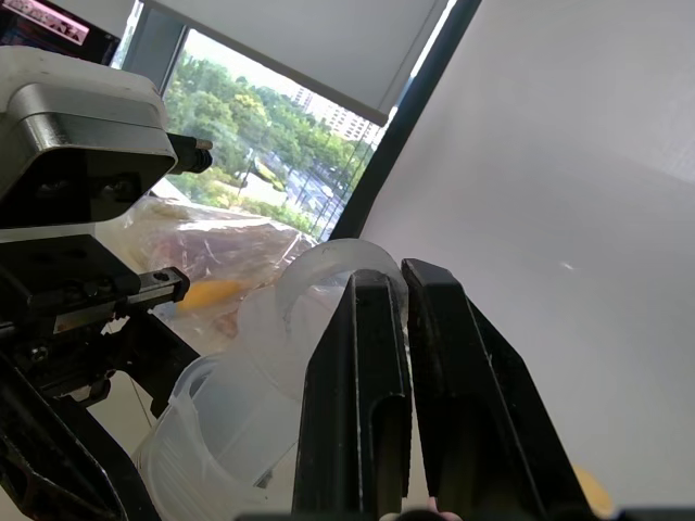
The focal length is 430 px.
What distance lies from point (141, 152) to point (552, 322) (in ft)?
2.024

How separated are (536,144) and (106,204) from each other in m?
0.652

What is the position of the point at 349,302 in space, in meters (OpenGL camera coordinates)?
(0.001, -0.008, -0.079)

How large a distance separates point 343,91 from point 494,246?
18.38 inches

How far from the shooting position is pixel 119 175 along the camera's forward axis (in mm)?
123

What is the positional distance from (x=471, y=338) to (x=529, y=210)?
642 millimetres

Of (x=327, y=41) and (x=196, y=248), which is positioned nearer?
(x=196, y=248)

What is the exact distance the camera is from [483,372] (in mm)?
63

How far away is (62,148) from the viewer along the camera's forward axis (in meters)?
0.100

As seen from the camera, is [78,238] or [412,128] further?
[412,128]

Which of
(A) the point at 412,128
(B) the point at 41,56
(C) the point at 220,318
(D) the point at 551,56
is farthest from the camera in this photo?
(A) the point at 412,128

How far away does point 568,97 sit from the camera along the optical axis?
62.7cm

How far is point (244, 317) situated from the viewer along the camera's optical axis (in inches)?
4.60

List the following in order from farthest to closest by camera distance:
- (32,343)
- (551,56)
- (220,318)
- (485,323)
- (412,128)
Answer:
(412,128) → (551,56) → (220,318) → (32,343) → (485,323)

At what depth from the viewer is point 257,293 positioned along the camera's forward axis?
0.378 ft

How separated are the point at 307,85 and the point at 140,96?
0.918 m

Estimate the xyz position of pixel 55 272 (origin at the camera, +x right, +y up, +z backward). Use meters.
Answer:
(-0.089, -0.004, -0.132)

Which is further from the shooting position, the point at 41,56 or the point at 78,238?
the point at 78,238

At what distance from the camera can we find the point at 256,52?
1.025 metres

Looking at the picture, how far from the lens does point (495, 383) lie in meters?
0.062

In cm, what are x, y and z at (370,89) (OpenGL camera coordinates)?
(5.8, 34.9, -86.8)

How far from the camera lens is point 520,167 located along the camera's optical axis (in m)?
0.661

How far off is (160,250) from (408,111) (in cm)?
51.3
